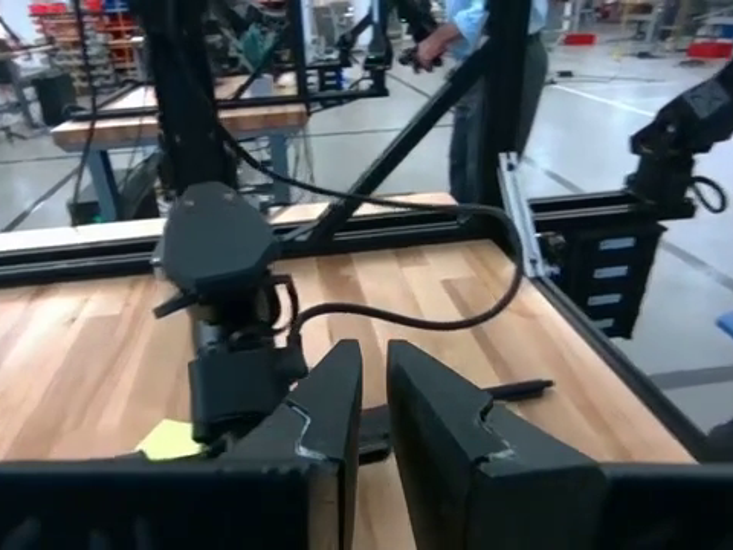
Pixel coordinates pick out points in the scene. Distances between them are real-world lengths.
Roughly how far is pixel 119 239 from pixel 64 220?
274.7 centimetres

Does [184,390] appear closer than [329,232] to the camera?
Yes

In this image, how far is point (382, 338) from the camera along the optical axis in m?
0.469

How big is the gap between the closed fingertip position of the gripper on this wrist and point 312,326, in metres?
0.386

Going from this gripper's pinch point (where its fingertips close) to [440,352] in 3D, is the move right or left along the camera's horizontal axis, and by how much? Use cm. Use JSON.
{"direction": "right", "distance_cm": 6.2}

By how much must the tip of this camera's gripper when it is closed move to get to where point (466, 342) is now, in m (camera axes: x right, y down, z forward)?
(0.087, 0.042, 0.349)

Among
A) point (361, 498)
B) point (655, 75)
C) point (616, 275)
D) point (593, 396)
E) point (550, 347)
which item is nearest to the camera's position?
point (361, 498)

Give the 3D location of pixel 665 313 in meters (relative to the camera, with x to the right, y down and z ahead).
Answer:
(1.160, 0.152, 1.982)

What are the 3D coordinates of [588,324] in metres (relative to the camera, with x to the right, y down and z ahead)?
(0.209, 0.047, 0.477)

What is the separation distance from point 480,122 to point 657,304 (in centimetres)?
182.3

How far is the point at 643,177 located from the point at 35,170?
4.404 m

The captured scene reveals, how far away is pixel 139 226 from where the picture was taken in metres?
0.699

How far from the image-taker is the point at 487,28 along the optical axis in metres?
0.527

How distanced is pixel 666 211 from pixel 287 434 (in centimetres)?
74.4

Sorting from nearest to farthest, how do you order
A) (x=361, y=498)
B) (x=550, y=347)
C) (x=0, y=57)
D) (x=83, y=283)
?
1. (x=361, y=498)
2. (x=550, y=347)
3. (x=83, y=283)
4. (x=0, y=57)

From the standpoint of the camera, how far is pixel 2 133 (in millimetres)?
4548

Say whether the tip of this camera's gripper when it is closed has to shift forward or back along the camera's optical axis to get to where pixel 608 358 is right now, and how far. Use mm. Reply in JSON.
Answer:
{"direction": "forward", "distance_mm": 324}

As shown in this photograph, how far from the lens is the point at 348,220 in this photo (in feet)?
2.124

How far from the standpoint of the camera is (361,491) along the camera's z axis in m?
0.321

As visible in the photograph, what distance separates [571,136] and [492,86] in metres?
3.563

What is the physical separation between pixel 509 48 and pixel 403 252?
25.5cm

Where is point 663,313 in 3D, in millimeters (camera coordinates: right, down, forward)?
(1155, 152, 1982)

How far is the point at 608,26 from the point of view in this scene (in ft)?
17.132

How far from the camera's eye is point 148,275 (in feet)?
1.939

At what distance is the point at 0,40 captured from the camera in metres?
4.286

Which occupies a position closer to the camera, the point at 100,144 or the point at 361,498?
the point at 361,498

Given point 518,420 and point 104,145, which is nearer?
point 518,420
